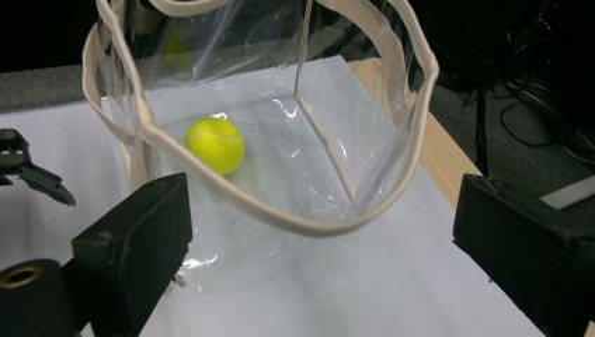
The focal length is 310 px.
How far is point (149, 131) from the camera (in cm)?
13.1
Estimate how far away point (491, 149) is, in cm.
131.6
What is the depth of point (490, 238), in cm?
8.2
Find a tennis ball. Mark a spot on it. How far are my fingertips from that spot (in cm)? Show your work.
Where the fingertips would meet: pixel (321, 186), depth ≈ 11.2 cm
Tennis ball: pixel (214, 139), depth ≈ 31.8 cm
Forward = object depth - fingertip depth = 31.8 - 11.2 = 20.6 cm
Right of the fingertips ≈ -9.5 cm
Down from the fingertips ≈ -3.6 cm
Straight-line distance = sqrt(forward^2 + right^2 + down^2) = sqrt(20.6^2 + (-9.5)^2 + (-3.6)^2) = 23.0 cm
